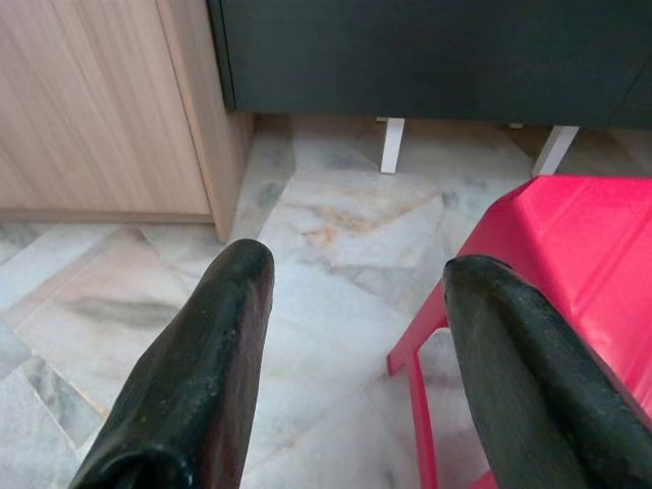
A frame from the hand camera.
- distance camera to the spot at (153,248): 33.3 inches
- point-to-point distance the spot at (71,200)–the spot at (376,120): 30.7 inches
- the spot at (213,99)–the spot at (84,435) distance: 22.5 inches
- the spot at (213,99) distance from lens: 28.5 inches
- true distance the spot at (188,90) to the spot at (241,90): 7.1 inches
